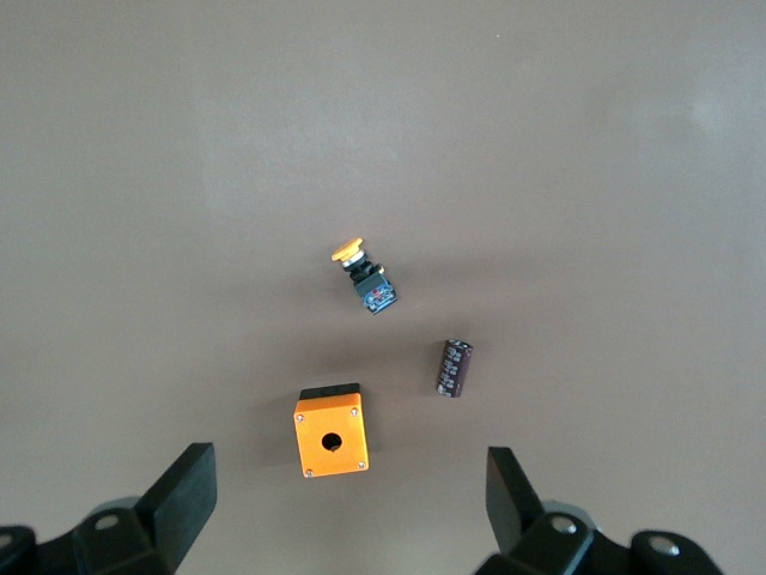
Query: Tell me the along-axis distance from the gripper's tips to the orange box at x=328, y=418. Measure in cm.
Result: 31.7
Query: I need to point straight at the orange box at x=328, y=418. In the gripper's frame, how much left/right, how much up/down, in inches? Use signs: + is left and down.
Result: (1.9, 4.5)
